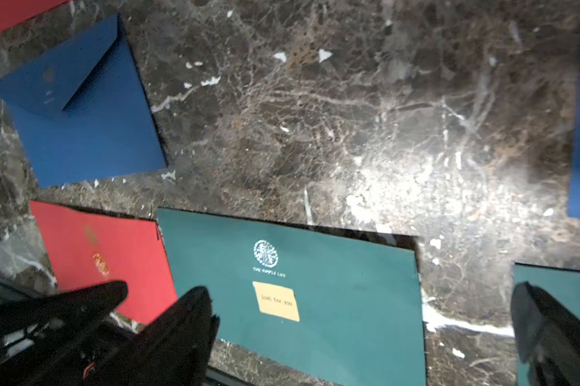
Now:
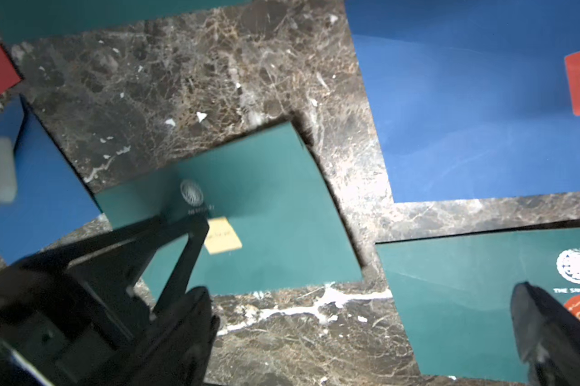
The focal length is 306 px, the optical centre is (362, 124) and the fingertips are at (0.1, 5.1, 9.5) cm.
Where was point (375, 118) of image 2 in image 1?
[579, 97]
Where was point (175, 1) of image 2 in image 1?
out of view
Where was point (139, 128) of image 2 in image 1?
[238, 57]
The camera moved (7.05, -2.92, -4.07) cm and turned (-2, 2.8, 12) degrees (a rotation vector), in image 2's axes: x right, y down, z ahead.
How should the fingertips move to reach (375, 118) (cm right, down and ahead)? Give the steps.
Same point in image 1: (579, 97)
Lens distortion: small
With the camera's turn undone = (579, 97) rotated by (2, -2.8, -12) degrees = (548, 45)
Disparity in x = 548 - 375 = 173 px
Pixels from centre = 548 - 362 = 186 px
Depth = (focal length * move right - pixels from centre * move ahead) / disparity = (306 * 7.05 - 186 * (-4.07)) / 173 = (2157.3 - (-757.02)) / 173 = 2914.32 / 173 = 16.8 cm
Right of the camera = (x - centre x) * depth / focal length = (375 - 362) * 16.8 / 306 = 0.7 cm
Down from the camera = (y - centre y) * depth / focal length = (118 - 124) * 16.8 / 306 = -0.3 cm
Offset = (right, down, depth) - fingertips = (0.7, -0.3, 16.8) - (0.1, 5.1, 9.5) = (0.6, -5.4, 7.3) cm
Would closing now pinch that exact spot? no
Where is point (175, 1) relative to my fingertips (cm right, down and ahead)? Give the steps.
Same point in image 1: out of view, so can't triangulate
Depth ~ 17.7 cm
Right of the camera ~ -10.8 cm
Down from the camera ~ -6.7 cm
Offset = (right, down, depth) - fingertips = (-10.8, -6.7, 17.7) - (0.1, 5.1, 9.5) = (-10.9, -11.8, 8.2) cm
Would closing now pinch that exact spot? no
